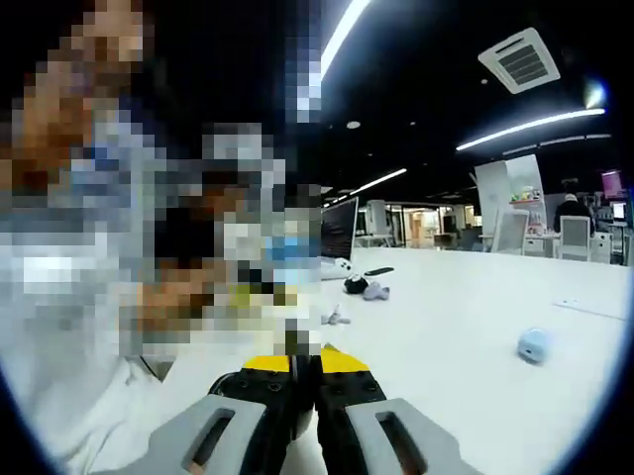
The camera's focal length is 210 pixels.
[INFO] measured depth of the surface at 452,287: 0.397 m.
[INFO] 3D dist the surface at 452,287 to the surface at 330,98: 2.741 m.
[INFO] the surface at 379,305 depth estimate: 0.371 m.
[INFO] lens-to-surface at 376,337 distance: 0.250 m.
